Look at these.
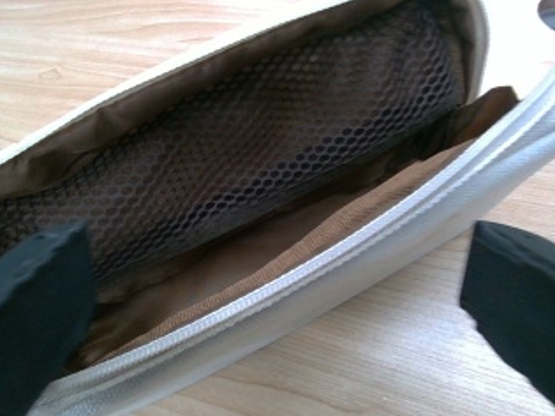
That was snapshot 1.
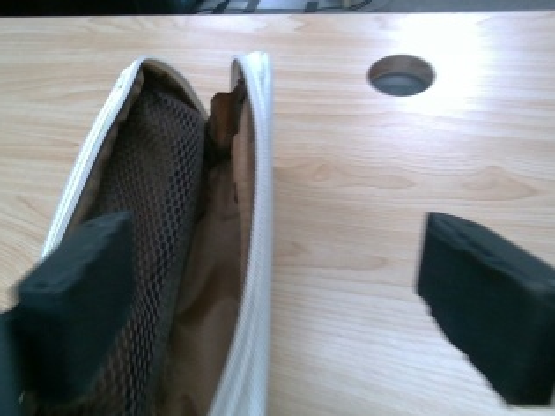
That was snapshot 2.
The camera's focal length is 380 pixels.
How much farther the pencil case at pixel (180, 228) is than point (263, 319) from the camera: seventy-five millimetres.
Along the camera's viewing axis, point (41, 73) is three hundred seventy-three millimetres out.
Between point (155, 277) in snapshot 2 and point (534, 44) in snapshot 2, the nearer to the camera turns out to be point (155, 277) in snapshot 2.
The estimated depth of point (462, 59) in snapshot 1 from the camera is one hundred forty-nine millimetres.
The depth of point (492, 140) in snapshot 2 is two hundred sixty-three millimetres.
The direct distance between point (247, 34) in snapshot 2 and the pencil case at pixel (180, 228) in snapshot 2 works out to two hundred forty-nine millimetres.
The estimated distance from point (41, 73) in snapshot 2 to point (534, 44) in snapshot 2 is four hundred forty-two millimetres.
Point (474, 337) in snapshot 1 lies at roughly one hundred sixty-nine millimetres from the camera.
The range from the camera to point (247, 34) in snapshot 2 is three hundred sixty-three millimetres.
